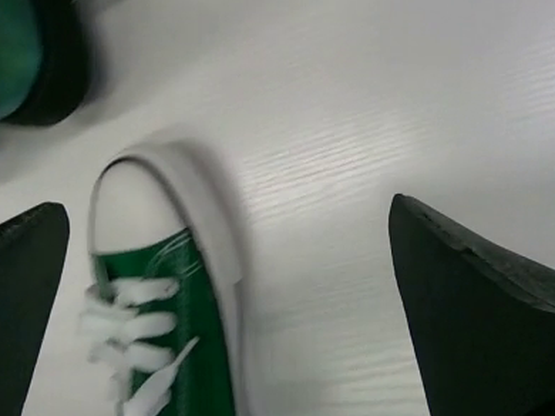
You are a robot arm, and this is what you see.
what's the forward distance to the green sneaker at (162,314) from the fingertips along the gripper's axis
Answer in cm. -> 3.4 centimetres forward.
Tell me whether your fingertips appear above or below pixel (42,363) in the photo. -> The fingertips appear above pixel (42,363) in the photo.
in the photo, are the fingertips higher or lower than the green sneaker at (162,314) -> The fingertips are higher in the photo.
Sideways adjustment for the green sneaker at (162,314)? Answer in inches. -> 1.4 inches left, more or less.
